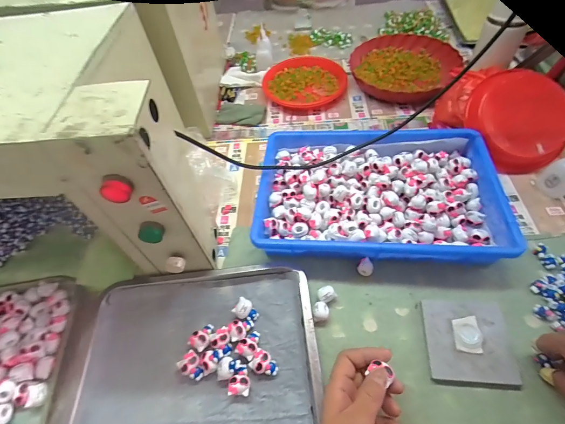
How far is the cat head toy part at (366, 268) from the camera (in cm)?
45.2
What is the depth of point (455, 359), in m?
0.373
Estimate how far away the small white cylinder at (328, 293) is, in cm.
43.3
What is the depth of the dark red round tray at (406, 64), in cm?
71.7
